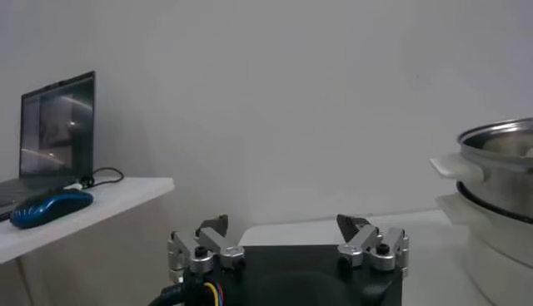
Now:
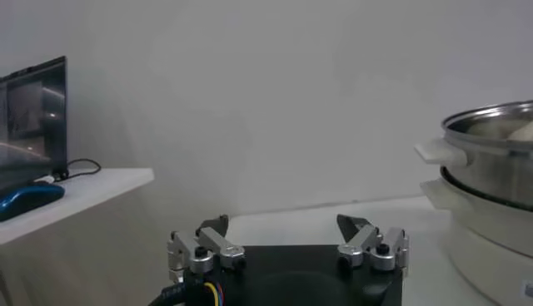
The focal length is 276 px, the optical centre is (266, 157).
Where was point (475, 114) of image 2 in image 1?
[492, 129]
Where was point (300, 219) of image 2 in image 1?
[314, 230]
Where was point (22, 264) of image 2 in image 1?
[45, 267]
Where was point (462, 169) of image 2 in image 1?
[479, 184]
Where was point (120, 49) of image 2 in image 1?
[144, 64]
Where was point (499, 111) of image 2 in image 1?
[516, 127]
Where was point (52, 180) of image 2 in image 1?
[80, 188]
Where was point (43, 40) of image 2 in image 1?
[74, 55]
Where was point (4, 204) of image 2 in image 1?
[41, 210]
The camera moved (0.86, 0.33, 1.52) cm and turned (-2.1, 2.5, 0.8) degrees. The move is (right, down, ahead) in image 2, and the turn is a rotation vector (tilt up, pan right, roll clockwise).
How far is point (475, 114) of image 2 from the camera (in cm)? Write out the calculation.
In image 1: (492, 129)
Lens distortion: small
Without the rotation = (492, 129) rotated by (2.1, -2.5, -0.8) degrees = (473, 117)
Shift in y = 117 - 114 = 3 px, too small to triangulate
Depth by eye ~ 43.2 cm
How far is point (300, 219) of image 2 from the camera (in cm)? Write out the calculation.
In image 1: (314, 230)
Lens distortion: small
Without the rotation = (314, 230) rotated by (2.1, -2.5, -0.8) degrees = (302, 218)
Shift in x = 302 - 300 = 2 px, too small to triangulate
Depth by eye ~ 65.9 cm
